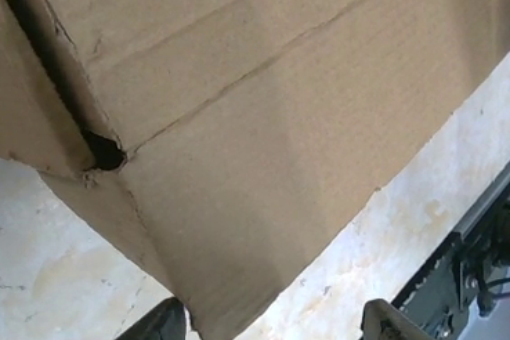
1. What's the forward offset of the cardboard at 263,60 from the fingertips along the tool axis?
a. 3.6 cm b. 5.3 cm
a
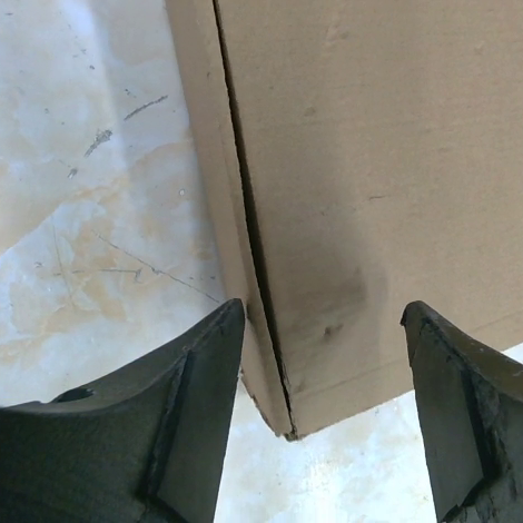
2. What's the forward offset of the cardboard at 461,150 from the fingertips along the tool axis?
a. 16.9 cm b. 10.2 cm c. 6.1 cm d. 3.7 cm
c
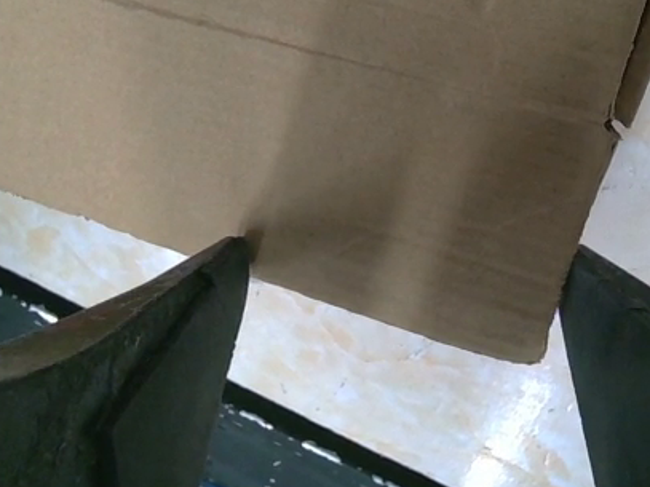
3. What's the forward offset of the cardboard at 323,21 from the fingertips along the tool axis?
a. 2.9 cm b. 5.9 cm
a
